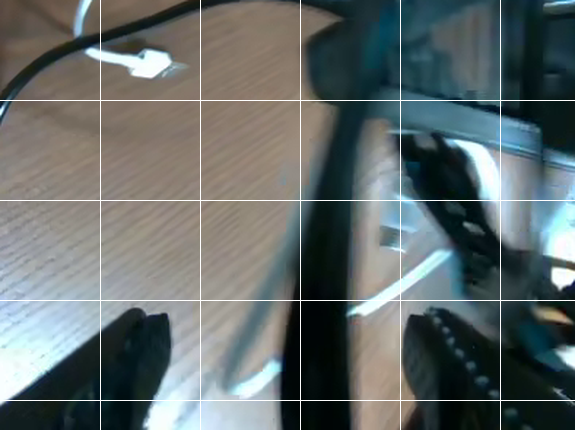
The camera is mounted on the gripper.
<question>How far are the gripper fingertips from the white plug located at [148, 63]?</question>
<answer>About 0.175 m.</answer>
